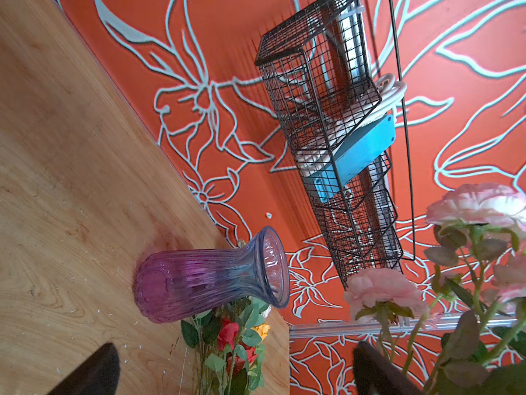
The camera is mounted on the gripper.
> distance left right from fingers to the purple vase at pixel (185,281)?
6.4 centimeters to the left, roughly.
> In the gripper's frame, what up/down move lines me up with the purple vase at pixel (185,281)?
The gripper should go 14.4 centimeters down.
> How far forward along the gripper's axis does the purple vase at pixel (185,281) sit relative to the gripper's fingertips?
20.5 centimeters or so.
